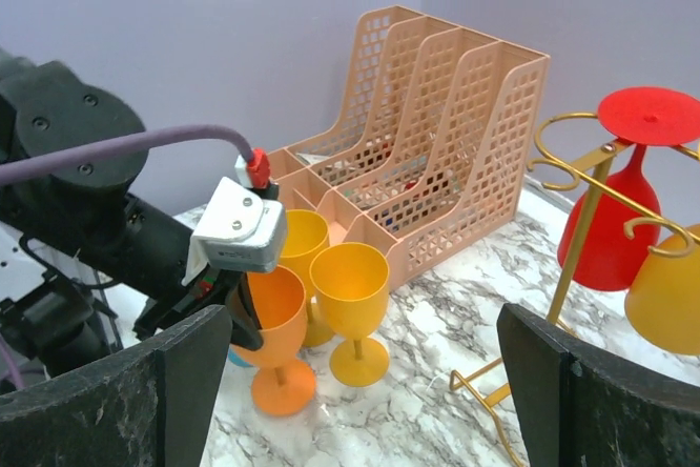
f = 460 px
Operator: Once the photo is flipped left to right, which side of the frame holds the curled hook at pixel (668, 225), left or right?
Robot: left
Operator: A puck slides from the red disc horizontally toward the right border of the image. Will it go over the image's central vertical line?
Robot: no
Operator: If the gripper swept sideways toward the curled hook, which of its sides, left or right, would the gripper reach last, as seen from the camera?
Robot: right
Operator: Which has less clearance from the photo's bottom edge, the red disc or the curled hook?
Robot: the curled hook
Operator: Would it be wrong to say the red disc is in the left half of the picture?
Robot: yes
